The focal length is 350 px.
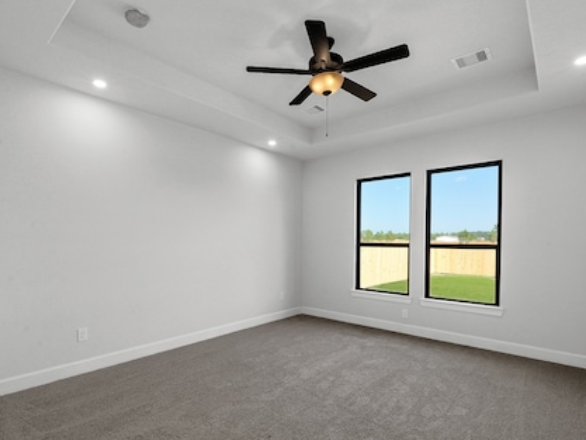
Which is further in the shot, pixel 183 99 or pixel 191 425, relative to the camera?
pixel 183 99

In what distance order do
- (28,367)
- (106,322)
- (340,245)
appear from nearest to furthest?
(28,367)
(106,322)
(340,245)

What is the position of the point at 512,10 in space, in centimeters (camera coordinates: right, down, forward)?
(157, -149, 262)

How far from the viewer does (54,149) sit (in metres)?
3.25

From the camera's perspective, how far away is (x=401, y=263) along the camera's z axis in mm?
5086

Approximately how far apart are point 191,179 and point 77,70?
1623 mm

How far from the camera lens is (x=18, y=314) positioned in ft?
9.71

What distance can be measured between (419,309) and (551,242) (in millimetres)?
1682

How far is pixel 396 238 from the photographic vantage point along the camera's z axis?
5.14m

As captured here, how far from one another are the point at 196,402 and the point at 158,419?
0.33 meters

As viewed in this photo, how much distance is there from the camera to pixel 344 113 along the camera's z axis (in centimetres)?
468

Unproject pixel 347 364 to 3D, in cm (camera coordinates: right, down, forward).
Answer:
(57, 150, 353)

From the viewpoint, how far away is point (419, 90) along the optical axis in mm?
3965

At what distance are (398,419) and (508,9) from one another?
3034 millimetres

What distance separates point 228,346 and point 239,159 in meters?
2.51

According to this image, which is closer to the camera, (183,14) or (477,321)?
(183,14)

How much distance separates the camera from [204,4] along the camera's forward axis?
2.63m

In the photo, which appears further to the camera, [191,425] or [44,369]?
[44,369]

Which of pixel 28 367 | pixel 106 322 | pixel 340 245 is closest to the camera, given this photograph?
pixel 28 367

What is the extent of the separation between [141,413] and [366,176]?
409cm

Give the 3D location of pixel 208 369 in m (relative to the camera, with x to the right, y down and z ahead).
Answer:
(-0.83, 1.48, 3.39)

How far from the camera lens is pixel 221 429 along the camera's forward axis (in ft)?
7.54

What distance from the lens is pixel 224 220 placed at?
4760mm
